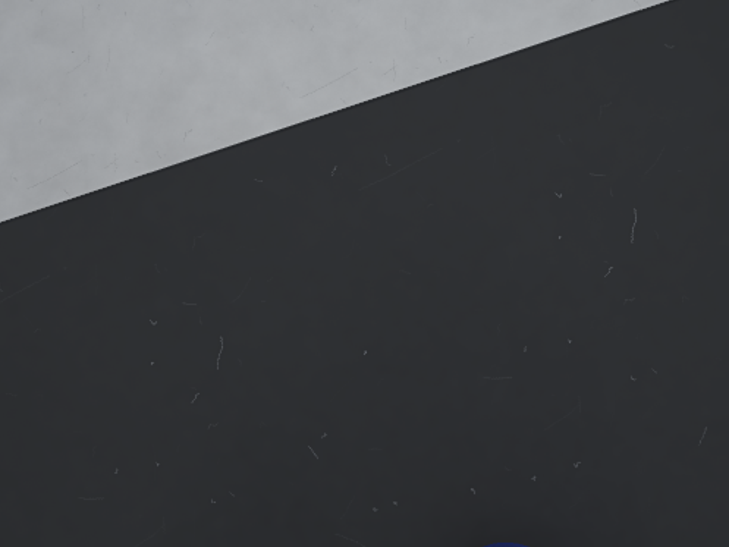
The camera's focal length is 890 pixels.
Query: Verify: the surface at 228,427 has smaller depth from the camera than the surface at 145,169.
(a) Yes (b) No
Result: a
Query: How far does the surface at 383,65 lie from the point of view of this shot?
(a) 2299 millimeters (b) 1115 millimeters (c) 4740 millimeters
Result: b
Query: Out of the surface at 317,34 and the surface at 405,94, which one is the farther away?
(a) the surface at 317,34 (b) the surface at 405,94
Result: a
Query: Measure the straight-line distance from the surface at 383,65 to the surface at 317,34.
(a) 95 millimeters (b) 176 millimeters (c) 51 millimeters
Result: a
Query: Please estimate how far the surface at 405,94 lies from the surface at 145,169.
(a) 3318 millimeters (b) 6604 millimeters (c) 1667 millimeters (d) 838 millimeters
Result: d
Query: What depth would a depth sensor at the camera report for the surface at 35,273?
(a) 756 millimeters (b) 181 millimeters (c) 1545 millimeters (d) 370 millimeters
Result: d
